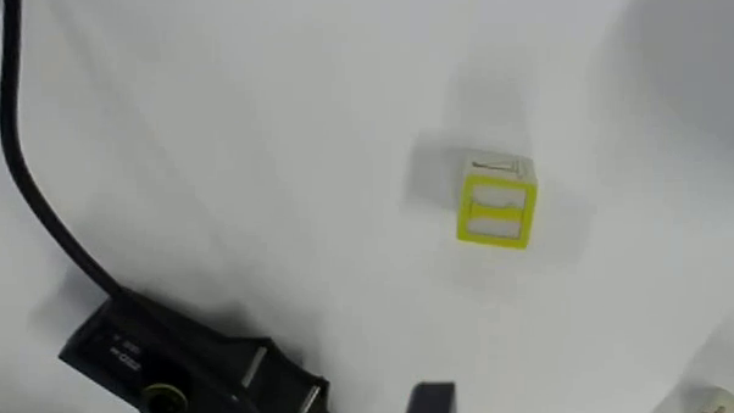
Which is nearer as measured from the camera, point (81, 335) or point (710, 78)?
point (710, 78)

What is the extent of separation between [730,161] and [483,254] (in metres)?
0.117

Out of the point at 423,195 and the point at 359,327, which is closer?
the point at 423,195

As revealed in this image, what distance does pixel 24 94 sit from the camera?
15.56 inches

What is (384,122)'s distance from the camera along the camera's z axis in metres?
0.385

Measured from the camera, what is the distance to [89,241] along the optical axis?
1.375 feet

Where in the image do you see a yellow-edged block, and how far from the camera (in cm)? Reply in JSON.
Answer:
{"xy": [496, 202], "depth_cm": 37.2}

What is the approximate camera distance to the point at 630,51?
0.363m

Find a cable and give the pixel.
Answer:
[243,402]

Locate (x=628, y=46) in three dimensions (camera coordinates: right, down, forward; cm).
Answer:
(10.7, -6.6, 36.2)

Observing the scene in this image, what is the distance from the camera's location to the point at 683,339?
1.336 feet

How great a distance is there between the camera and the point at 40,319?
17.14 inches

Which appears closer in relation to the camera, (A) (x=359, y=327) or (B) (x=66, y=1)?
(B) (x=66, y=1)

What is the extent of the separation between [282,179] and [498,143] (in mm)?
94

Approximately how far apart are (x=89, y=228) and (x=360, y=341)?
12.6cm

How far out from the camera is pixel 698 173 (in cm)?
37.8

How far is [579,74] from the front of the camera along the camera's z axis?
36.8 cm

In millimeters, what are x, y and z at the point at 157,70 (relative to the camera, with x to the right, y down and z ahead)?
(-81, -53, 386)

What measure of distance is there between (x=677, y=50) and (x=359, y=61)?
0.428ft
